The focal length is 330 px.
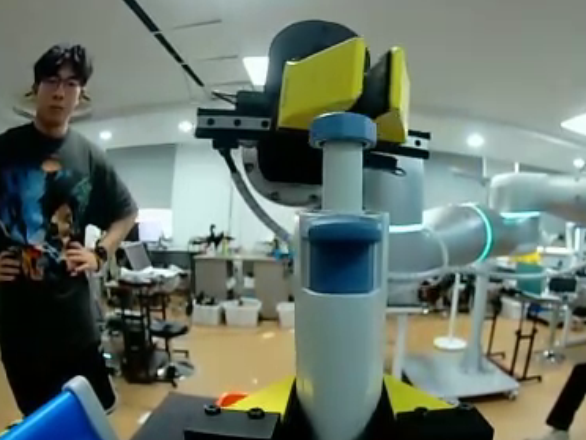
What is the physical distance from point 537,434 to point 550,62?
280.5 cm

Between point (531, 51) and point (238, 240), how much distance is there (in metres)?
4.726

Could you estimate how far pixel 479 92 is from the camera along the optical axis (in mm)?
2927

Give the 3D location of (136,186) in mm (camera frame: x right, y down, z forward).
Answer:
(-2842, -643, 5578)

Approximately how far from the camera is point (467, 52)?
2.235 meters

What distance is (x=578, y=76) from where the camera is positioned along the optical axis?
1.948 metres

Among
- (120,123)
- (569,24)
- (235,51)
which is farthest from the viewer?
(120,123)

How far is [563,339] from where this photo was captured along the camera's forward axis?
8.545 ft

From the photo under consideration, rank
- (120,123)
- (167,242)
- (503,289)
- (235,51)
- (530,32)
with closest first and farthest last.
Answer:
(530,32), (503,289), (235,51), (120,123), (167,242)

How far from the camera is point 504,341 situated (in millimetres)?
2959

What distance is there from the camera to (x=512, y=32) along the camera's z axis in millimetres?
1755

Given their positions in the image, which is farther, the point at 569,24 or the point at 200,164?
the point at 200,164

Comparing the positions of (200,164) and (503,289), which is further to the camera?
(200,164)

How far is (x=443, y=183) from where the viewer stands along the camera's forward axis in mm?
5295

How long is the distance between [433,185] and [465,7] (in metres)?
3.966

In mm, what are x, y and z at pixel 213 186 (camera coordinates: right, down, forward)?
(-1326, -560, 5455)

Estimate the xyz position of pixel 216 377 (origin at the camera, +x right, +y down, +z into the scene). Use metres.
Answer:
(-0.613, 1.179, 2.310)

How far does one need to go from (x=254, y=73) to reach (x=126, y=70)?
1285 mm

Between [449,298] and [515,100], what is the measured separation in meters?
2.799

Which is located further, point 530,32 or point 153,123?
point 153,123

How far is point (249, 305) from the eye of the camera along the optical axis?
3.708m

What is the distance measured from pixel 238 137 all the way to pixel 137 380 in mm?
2527

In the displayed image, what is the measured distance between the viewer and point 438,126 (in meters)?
4.006
